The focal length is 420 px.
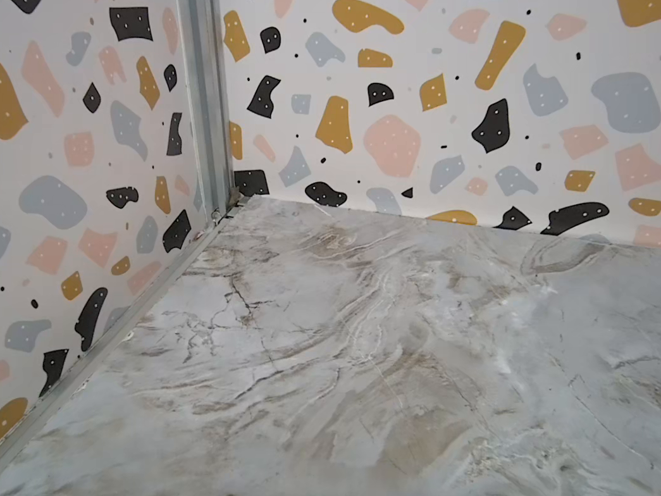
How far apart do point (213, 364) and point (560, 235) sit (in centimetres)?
37.8

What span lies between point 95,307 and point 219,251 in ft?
0.409

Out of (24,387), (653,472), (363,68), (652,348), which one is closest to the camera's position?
(653,472)

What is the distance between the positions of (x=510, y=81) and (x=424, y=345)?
0.834ft

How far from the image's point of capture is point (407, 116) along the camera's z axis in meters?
0.467

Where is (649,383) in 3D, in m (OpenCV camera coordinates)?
(0.191, 0.080, 0.291)

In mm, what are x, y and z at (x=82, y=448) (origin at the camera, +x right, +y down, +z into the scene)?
(-146, 110, 218)

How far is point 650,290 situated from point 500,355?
0.500ft

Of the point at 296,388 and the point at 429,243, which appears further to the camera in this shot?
the point at 429,243

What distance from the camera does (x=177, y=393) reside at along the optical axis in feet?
0.844

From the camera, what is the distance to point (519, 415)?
0.263 m

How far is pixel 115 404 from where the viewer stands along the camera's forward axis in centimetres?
24.6

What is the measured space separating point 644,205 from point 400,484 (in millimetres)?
375

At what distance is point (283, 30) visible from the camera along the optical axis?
45.2 cm

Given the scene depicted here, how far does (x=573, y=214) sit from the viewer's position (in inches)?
18.71

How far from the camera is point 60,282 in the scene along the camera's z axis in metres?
0.314

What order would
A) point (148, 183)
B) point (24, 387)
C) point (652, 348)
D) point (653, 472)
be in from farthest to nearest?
point (148, 183)
point (652, 348)
point (24, 387)
point (653, 472)

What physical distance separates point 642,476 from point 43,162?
0.409 m

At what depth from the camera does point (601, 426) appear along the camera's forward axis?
0.856ft

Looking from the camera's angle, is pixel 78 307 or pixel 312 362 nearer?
pixel 312 362

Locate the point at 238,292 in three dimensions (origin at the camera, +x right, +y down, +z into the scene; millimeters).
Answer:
(-80, 36, 351)

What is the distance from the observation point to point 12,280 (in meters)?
0.270

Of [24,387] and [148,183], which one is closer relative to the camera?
[24,387]
